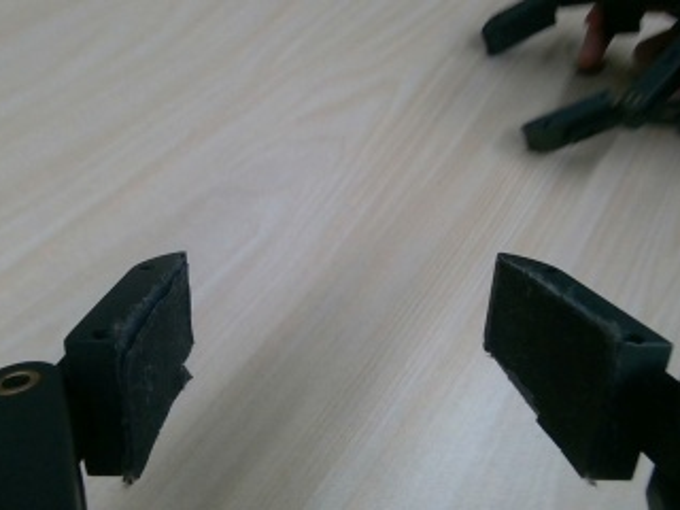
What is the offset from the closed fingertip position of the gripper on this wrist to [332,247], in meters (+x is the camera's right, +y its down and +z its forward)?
(-0.003, -0.011, 0.094)

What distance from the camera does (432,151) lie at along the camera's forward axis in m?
0.249

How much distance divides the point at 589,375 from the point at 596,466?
0.014 meters

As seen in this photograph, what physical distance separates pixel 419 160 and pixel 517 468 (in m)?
0.147

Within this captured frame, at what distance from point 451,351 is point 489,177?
3.97 inches

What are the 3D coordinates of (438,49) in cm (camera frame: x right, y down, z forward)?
(6.0, -12.7, 29.2)

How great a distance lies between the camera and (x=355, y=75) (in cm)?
26.5

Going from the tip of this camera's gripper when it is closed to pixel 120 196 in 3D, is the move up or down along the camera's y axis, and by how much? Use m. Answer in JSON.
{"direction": "up", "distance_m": 0.033}

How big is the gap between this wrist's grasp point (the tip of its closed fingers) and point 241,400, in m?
0.081

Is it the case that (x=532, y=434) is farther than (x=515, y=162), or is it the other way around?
(x=515, y=162)

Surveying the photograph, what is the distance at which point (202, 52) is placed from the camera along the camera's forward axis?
9.70 inches

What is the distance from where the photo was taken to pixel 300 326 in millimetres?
188

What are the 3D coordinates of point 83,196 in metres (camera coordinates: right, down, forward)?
(-0.112, -0.026, 0.191)

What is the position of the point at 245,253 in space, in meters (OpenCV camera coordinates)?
(-0.041, 0.000, 0.197)

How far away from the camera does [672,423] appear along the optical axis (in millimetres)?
70

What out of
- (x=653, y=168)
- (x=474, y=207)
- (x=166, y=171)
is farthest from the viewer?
(x=653, y=168)

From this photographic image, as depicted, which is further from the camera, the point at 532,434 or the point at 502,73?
the point at 502,73

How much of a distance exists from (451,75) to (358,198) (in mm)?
115

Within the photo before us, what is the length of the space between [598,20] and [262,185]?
22.4 cm

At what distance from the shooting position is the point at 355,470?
0.551ft

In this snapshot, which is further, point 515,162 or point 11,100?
point 515,162

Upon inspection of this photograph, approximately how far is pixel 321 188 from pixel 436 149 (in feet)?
0.230

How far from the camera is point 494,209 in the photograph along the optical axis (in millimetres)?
239

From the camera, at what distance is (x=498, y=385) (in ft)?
0.642

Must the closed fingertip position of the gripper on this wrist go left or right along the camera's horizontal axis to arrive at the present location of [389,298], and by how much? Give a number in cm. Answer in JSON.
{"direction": "right", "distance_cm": 2.2}

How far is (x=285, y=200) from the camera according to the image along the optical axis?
0.214 m

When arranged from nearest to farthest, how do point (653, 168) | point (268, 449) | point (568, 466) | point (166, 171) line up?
point (268, 449) < point (568, 466) < point (166, 171) < point (653, 168)
